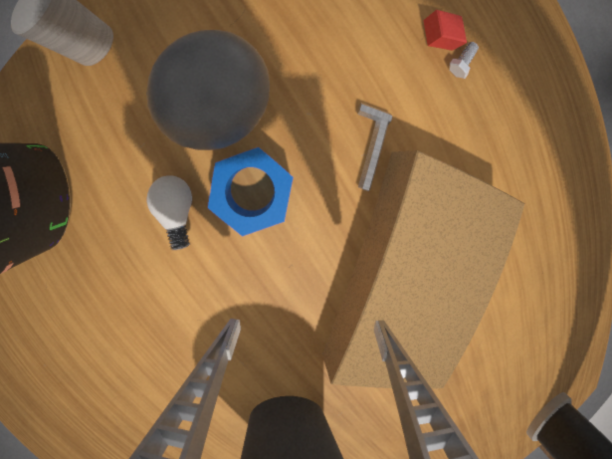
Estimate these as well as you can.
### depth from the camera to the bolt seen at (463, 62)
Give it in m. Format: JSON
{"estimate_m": 0.141}

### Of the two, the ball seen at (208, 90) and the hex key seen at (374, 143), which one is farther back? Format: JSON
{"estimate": "hex key"}

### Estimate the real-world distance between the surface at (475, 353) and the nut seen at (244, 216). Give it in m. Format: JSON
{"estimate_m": 0.224}

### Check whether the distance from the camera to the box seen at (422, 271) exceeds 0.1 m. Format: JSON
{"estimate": true}

